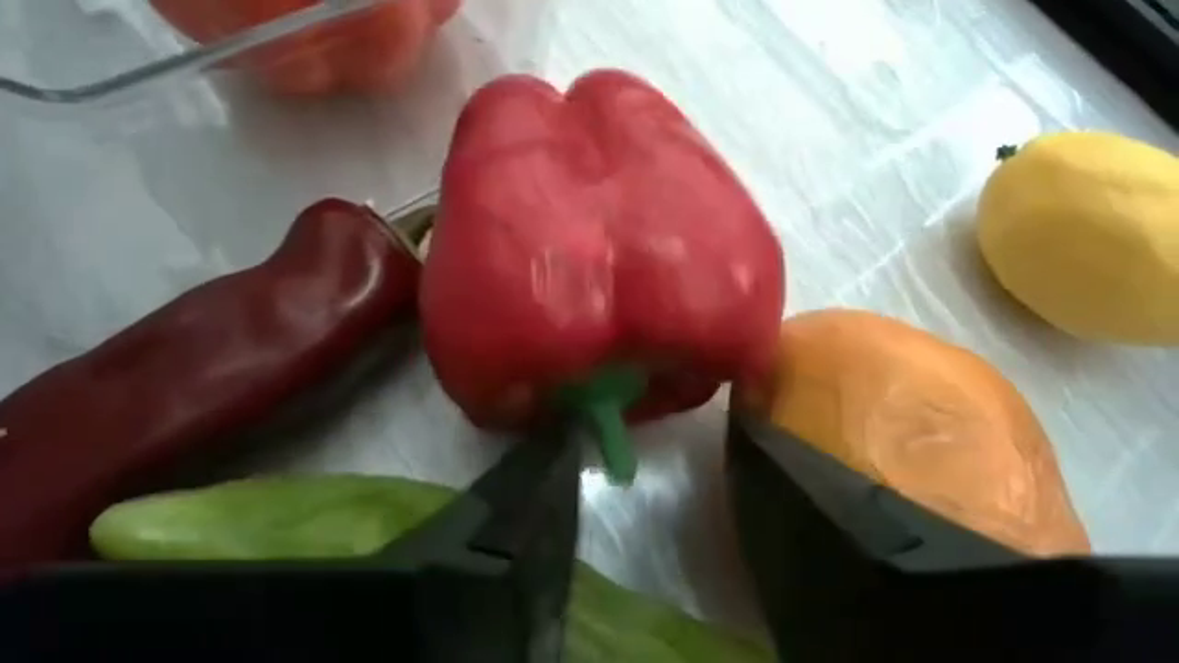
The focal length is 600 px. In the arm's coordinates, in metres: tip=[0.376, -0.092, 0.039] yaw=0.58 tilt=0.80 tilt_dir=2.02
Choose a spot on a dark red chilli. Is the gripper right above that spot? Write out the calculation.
Dark red chilli: at (194, 376)
Spot straight below the gripper: (607, 486)
Error right in the image ≈ -0.085 m
Error up in the image ≈ 0.011 m
Image right, in the arm's axes = (cos(yaw), sin(yaw)) = (cos(0.58), sin(0.58)) = (0.836, 0.548)
Image up, in the arm's axes = (-sin(yaw), cos(yaw)) = (-0.548, 0.836)
Move = error right × image right + error up × image up = -0.085 × (0.836, 0.548) + 0.011 × (-0.548, 0.836) = (-0.077, -0.037) m
New position = tip + move = (0.376, -0.092) + (-0.077, -0.037) = (0.299, -0.129) m
Length of the move = √((-0.077)² + (-0.037)²) = 0.085 m
Lined up (within 0.02 m)? 0.085 ≥ 0.02, so no
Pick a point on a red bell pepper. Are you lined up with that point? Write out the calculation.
Red bell pepper: at (599, 258)
Spot straight below the gripper: (607, 486)
Error right in the image ≈ -0.012 m
Error up in the image ≈ 0.023 m
Image right, in the arm's axes = (cos(yaw), sin(yaw)) = (cos(0.58), sin(0.58)) = (0.836, 0.548)
Image up, in the arm's axes = (-sin(yaw), cos(yaw)) = (-0.548, 0.836)
Move = error right × image right + error up × image up = -0.012 × (0.836, 0.548) + 0.023 × (-0.548, 0.836) = (-0.023, 0.013) m
New position = tip + move = (0.376, -0.092) + (-0.023, 0.013) = (0.353, -0.079) m
Length of the move = √((-0.023)² + 0.013²) = 0.026 m
Lined up (within 0.02 m)? 0.026 ≥ 0.02, so no
